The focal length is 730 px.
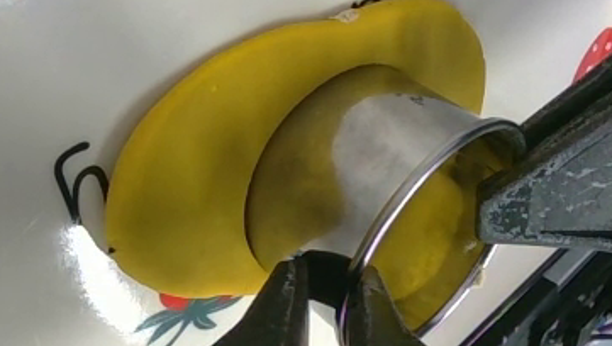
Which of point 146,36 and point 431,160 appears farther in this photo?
point 431,160

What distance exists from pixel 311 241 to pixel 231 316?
42mm

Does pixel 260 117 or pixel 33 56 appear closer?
pixel 33 56

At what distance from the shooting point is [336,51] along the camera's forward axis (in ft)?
0.495

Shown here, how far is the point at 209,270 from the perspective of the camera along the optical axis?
15.5 cm

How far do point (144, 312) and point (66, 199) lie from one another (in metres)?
0.040

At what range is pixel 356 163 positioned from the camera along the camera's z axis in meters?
0.143

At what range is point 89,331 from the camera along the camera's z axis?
14.3 cm

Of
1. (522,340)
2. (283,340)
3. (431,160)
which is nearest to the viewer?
(283,340)

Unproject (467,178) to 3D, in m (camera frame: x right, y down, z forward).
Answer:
(0.036, 0.001, 0.163)

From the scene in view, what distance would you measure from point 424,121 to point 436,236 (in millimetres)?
32

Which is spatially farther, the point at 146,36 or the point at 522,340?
the point at 522,340

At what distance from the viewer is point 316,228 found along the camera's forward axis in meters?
0.146

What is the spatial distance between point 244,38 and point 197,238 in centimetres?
4.1

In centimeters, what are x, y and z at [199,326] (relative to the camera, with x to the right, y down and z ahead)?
(-2.5, 3.5, 16.9)

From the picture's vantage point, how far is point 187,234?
0.471 feet

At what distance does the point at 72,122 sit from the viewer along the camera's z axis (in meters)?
0.115

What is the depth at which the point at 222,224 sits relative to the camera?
0.151 m

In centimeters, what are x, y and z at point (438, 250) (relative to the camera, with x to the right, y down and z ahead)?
(3.1, 1.8, 16.9)

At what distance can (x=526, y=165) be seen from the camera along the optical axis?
158 mm

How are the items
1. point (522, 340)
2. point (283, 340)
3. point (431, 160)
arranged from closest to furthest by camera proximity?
1. point (283, 340)
2. point (431, 160)
3. point (522, 340)

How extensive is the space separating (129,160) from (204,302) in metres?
0.052

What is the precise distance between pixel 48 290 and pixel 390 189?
0.065m
